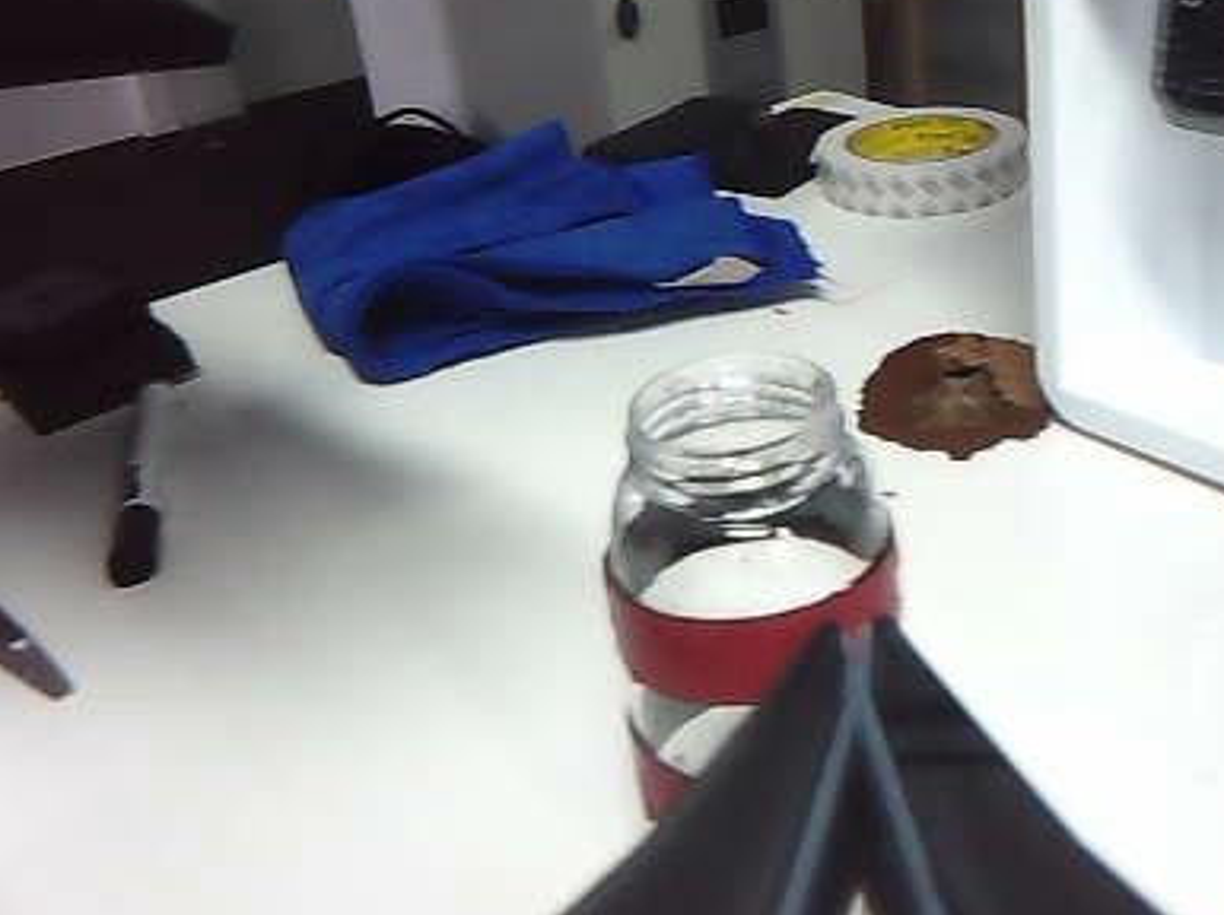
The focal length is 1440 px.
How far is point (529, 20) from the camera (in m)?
2.017
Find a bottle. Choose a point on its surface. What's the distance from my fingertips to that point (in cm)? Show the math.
Where the fingertips would meet: pixel (693, 842), depth ~ 9.6 cm
Bottle: pixel (751, 522), depth ~ 29.6 cm
Ahead = object depth - fingertip depth = 29.6 - 9.6 = 20.0 cm
Right of the fingertips ~ -0.7 cm
Down from the fingertips ~ 1.3 cm
Distance = sqrt(ahead**2 + right**2 + down**2) = sqrt(20.0**2 + (-0.7)**2 + 1.3**2) = 20.1 cm
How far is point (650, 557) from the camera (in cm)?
30.0
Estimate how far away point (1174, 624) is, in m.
0.426
